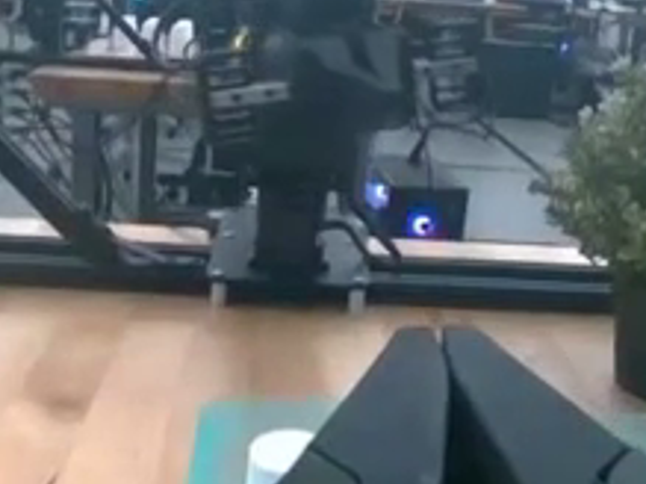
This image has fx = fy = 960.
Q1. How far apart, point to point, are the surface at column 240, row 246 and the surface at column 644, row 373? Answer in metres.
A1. 0.339m

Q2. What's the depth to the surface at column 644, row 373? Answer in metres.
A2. 0.620m

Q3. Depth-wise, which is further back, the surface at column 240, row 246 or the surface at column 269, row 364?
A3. The surface at column 240, row 246

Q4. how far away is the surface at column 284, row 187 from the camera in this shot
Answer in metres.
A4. 0.744m

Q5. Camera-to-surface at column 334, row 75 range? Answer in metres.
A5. 0.566m

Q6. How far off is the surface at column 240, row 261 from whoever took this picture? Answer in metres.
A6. 0.765m

